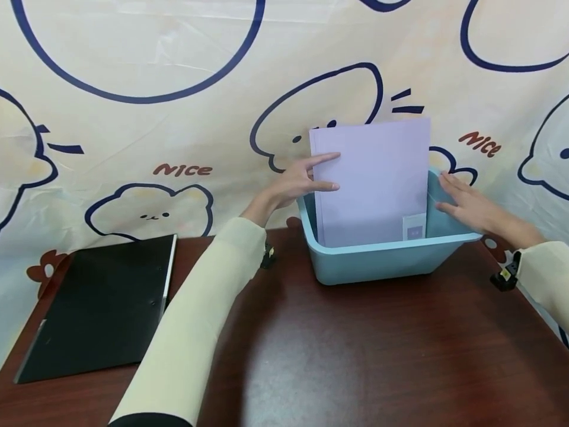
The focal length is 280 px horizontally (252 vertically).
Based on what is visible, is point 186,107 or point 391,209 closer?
point 186,107

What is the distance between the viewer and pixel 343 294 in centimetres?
58.6

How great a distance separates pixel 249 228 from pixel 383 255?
264 mm

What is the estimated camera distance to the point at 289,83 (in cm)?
43.5

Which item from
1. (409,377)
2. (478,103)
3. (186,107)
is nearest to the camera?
(186,107)

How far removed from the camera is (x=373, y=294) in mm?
583

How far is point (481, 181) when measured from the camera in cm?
65.8

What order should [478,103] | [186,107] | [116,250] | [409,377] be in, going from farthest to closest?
[116,250], [478,103], [409,377], [186,107]

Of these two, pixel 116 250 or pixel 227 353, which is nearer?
pixel 227 353

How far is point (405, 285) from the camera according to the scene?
23.44 inches

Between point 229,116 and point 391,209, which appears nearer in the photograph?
point 229,116

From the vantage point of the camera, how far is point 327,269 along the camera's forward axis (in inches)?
21.97

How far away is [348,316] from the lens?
55.0 cm

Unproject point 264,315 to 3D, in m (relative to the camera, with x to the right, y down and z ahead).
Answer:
(-0.038, 0.223, 0.558)

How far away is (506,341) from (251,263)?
488mm

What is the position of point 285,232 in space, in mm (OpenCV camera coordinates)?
(3, 53, 705)

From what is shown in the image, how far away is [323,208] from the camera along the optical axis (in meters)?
0.593

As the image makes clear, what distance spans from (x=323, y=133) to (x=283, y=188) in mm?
178

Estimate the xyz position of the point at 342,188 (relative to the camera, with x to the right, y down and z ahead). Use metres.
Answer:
(0.122, -0.058, 0.590)

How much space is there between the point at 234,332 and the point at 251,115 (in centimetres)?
43.2

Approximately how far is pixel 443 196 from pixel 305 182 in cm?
30.0

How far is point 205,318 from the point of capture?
33.1 centimetres

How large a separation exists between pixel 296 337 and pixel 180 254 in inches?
14.02
